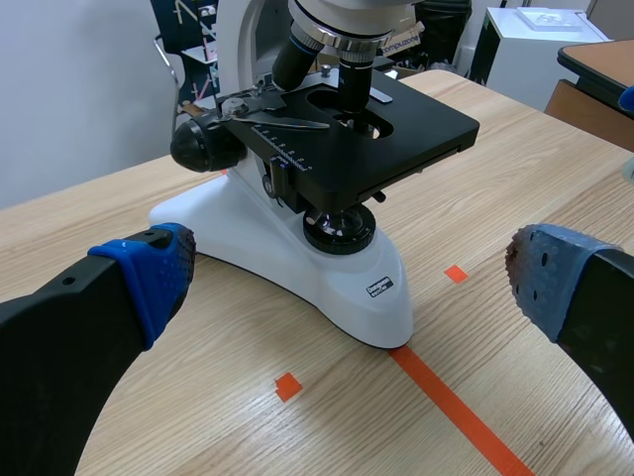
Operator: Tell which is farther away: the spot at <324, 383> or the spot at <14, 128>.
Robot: spot at <14, 128>
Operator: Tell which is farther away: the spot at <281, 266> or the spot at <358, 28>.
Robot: spot at <281, 266>
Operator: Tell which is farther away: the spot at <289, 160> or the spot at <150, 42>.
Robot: spot at <150, 42>
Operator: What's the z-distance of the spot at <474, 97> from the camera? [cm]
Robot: 73.4
